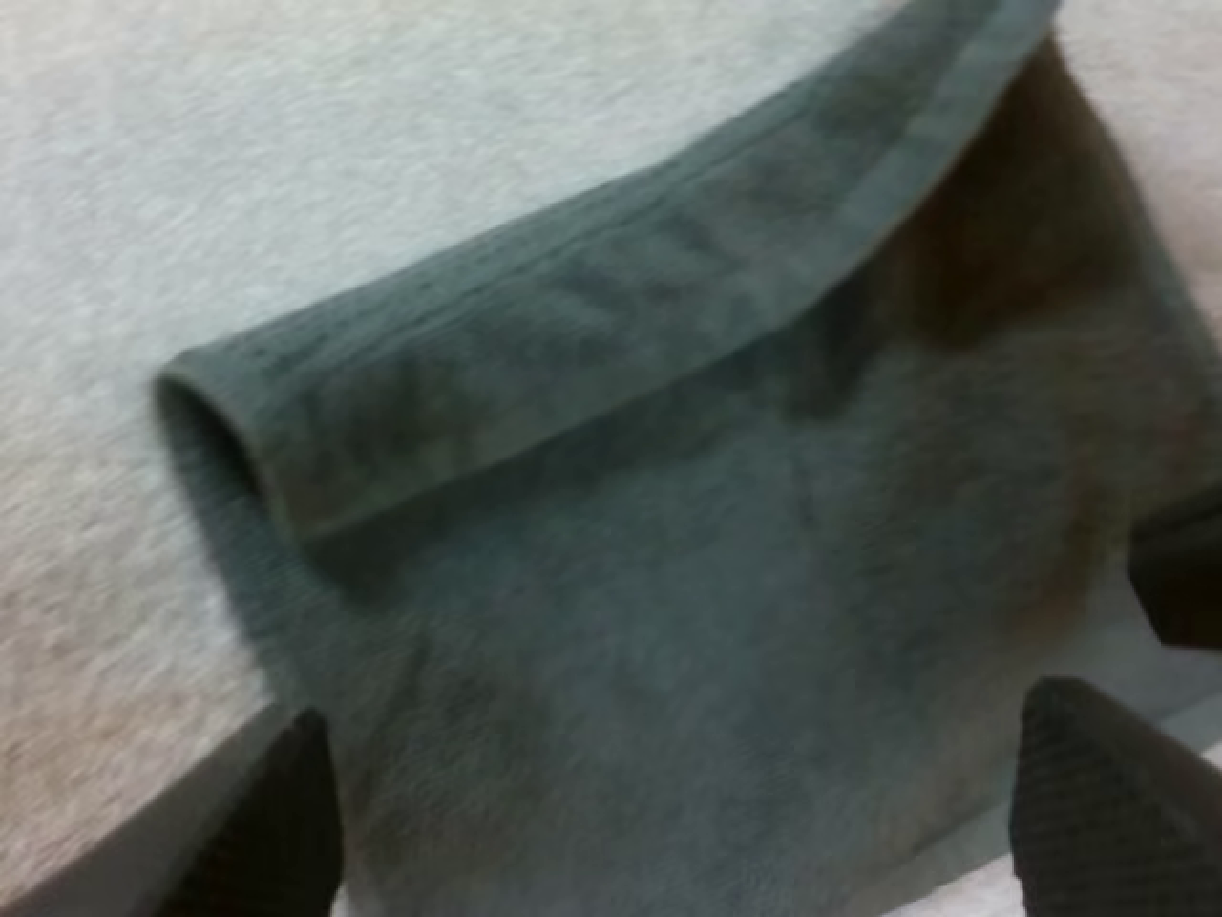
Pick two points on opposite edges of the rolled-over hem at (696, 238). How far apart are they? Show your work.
Real span ≈ 25.3 cm
Endpoints: (255, 452), (1003, 91)
Span in pixels = √((1003 - 255)² + (452 - 91)²) = 831 px
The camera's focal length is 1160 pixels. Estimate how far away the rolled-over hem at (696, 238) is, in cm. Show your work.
Distance from the camera = focal length × real span / span in pixels = 1160 × 25.3 / 831 = 35.3 cm
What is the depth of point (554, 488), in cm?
31.3
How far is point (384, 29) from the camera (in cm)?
33.1
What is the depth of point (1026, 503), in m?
0.341
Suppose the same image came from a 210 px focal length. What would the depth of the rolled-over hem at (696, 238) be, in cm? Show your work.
Distance from the camera = focal length × real span / span in pixels = 210 × 25.3 / 831 = 6.4 cm
